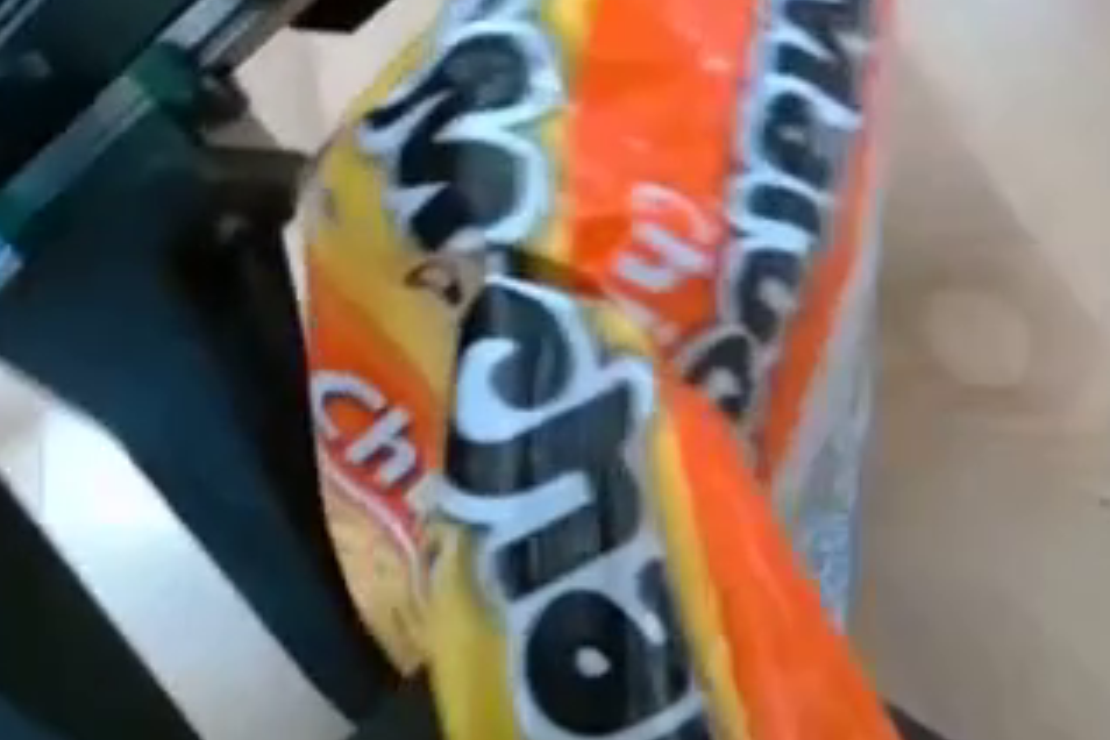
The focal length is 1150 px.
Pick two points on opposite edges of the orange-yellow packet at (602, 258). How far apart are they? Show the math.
True size ≈ 4.4 cm
Opposite edges: (308, 251), (866, 265)
Size in pixels = √((866 − 308)² + (265 − 251)²) = 558 px
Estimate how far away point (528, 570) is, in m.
0.07
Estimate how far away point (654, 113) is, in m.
0.08
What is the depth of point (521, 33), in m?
0.08
